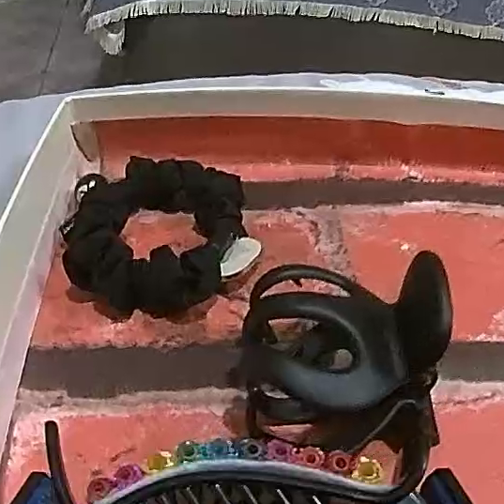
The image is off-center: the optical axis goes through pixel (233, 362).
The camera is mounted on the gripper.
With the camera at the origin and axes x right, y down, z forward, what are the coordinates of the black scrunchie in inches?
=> (-0.8, -0.6, 6.7)
